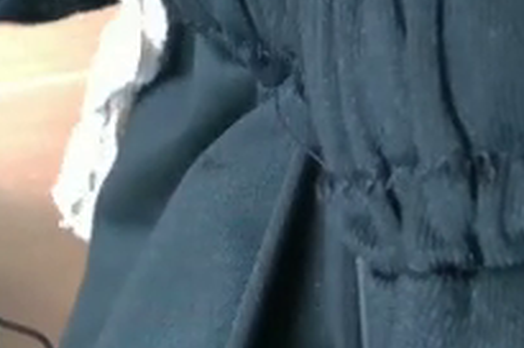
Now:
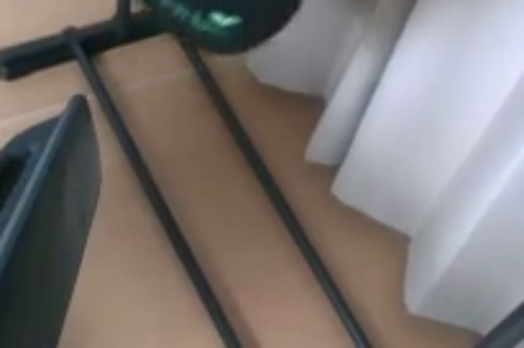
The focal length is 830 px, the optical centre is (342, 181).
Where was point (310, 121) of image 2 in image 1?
hidden
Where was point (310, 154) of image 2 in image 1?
hidden
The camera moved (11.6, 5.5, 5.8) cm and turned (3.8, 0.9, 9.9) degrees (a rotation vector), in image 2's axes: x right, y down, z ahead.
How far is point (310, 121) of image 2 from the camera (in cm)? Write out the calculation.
Match in image 1: hidden, so can't triangulate
Estimated depth ~ 127.0 cm
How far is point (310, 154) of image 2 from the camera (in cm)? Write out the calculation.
Match in image 1: hidden, so can't triangulate
Estimated depth ~ 120.3 cm
